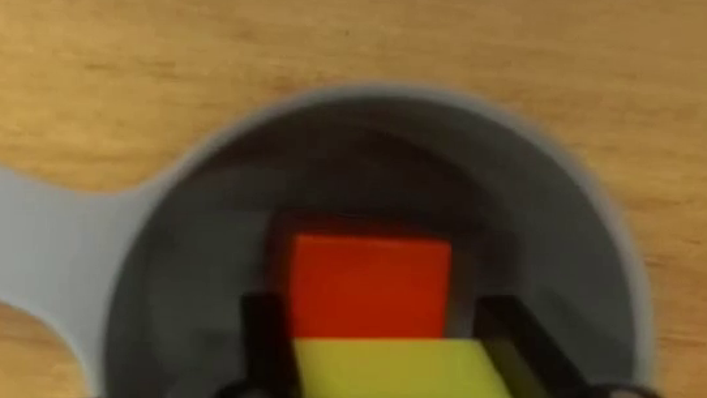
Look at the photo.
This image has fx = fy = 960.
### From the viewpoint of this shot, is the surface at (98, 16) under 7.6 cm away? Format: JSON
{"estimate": false}

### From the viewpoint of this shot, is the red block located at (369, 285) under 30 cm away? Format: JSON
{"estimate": true}

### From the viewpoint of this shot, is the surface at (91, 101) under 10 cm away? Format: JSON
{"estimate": false}

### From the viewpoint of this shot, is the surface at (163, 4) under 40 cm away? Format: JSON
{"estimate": true}

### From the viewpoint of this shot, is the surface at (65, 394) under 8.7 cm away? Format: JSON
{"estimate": false}

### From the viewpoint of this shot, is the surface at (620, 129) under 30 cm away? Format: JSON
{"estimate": true}

